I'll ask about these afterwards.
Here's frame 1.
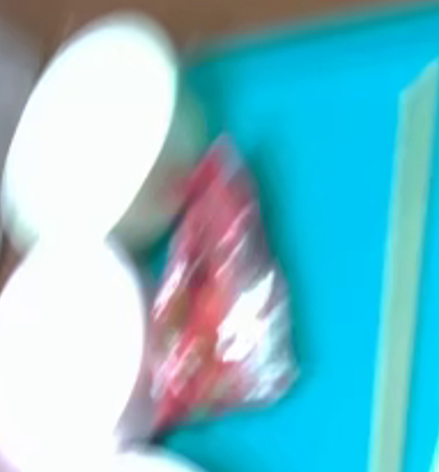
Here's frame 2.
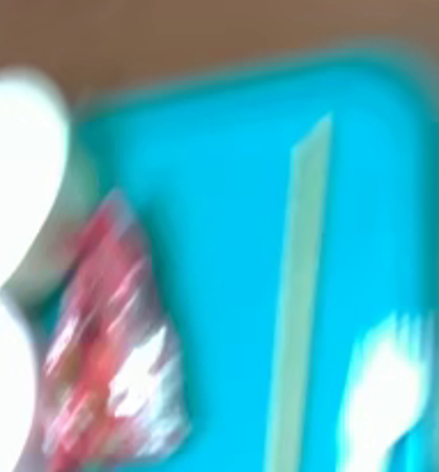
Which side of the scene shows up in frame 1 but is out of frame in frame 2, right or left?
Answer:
left
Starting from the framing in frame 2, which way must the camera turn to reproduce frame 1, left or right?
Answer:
left
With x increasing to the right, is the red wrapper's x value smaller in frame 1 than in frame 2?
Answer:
no
